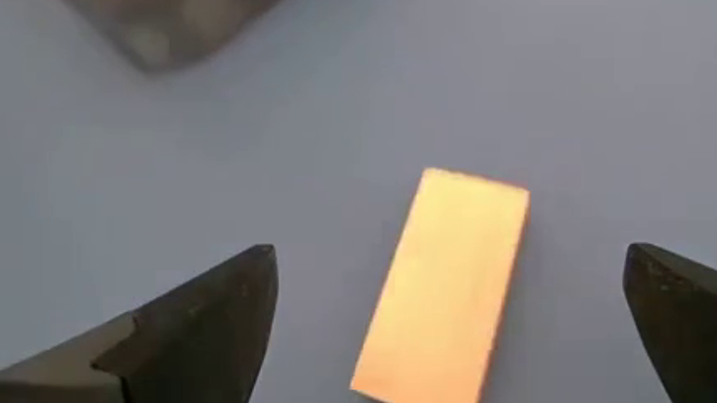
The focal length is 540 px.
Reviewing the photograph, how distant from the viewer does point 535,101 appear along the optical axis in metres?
0.168

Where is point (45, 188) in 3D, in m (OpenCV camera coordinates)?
(-0.108, -0.005, 0.193)

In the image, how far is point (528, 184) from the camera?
157mm

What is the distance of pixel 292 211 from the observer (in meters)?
0.169

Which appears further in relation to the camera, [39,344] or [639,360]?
[39,344]

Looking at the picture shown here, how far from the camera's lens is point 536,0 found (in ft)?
0.608

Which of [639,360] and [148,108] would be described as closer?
[639,360]

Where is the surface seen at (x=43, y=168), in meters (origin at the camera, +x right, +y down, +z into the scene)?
(-0.111, -0.012, 0.197)

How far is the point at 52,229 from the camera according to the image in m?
0.184

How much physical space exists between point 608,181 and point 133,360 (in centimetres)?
13.4

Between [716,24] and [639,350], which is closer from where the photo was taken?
[639,350]

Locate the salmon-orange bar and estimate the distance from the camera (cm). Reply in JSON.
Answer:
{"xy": [443, 297], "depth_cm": 13.0}

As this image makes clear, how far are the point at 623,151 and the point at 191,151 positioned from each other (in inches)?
5.49

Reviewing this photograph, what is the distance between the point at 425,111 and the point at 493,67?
0.094 feet

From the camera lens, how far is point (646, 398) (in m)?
0.127

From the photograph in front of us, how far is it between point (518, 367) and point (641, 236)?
5.0 centimetres

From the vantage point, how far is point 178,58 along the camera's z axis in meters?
0.198

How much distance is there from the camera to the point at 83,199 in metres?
0.187
